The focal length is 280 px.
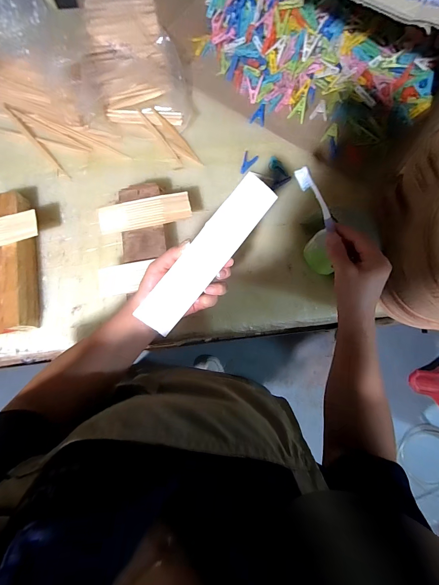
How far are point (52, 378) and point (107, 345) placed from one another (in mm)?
72

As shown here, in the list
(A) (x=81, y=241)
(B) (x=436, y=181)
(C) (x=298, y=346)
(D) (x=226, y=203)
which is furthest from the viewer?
(C) (x=298, y=346)

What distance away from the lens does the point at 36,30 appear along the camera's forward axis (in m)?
0.519

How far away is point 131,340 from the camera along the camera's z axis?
384mm

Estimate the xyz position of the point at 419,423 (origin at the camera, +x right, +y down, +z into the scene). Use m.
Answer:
(0.961, 0.631, 1.366)

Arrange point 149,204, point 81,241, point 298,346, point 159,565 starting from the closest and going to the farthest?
1. point 159,565
2. point 149,204
3. point 81,241
4. point 298,346

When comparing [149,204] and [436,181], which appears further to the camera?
[149,204]

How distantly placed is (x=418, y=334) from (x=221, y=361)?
100.6 cm

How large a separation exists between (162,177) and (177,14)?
0.342 m

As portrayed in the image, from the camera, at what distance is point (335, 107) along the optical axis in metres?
0.662

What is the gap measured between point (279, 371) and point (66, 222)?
1106mm

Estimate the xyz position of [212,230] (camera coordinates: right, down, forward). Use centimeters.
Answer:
(-0.9, -8.0, 36.8)

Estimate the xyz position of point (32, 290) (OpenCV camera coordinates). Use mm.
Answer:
(-372, -4, 564)

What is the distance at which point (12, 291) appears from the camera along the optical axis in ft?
1.708

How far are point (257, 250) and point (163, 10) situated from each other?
1.736 ft

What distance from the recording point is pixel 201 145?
658 millimetres

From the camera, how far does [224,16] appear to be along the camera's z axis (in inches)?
26.16

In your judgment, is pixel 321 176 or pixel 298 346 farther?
pixel 298 346

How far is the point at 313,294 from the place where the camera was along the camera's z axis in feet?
1.908

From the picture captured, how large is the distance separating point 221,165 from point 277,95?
21.9 centimetres

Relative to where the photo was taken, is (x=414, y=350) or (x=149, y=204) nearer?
(x=149, y=204)

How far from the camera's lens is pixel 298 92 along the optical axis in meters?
0.663

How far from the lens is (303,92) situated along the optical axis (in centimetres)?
66.3
